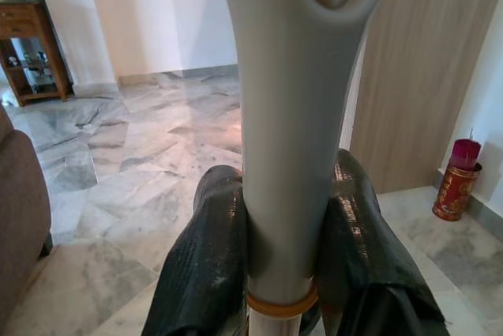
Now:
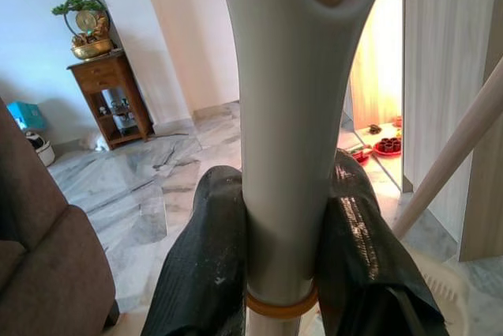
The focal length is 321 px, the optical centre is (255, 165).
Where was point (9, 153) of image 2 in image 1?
out of view
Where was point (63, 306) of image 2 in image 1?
[9, 221]
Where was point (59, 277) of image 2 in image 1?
[6, 195]
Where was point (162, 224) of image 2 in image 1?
[91, 174]
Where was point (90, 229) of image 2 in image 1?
[34, 156]
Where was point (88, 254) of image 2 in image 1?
[32, 179]
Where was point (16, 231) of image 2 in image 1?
out of view
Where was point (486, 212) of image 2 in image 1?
[362, 163]
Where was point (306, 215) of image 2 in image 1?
on the gripper
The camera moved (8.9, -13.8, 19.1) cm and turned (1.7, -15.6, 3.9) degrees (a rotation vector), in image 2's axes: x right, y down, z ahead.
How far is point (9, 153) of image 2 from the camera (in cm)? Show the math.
In image 1: out of view, so can't triangulate
Depth by eye ≈ 78.0 cm
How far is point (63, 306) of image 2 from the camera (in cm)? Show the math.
In image 1: (9, 221)
Lens distortion: small
Corrected for the turn = (9, 221) rotated by (-1.7, 15.6, -3.9) degrees = (129, 234)
Disparity in y = 234 − 306 = -72 px
Pixels from centre = 234 − 165 = 69 px
Depth = (focal length × move down − pixels from centre × move ahead) ÷ disparity = (321 × (-13.8) − 69 × 19.1) ÷ (-72) = (-4429.8 − 1317.9) ÷ (-72) = -5747.7 ÷ (-72) = 79.8 cm
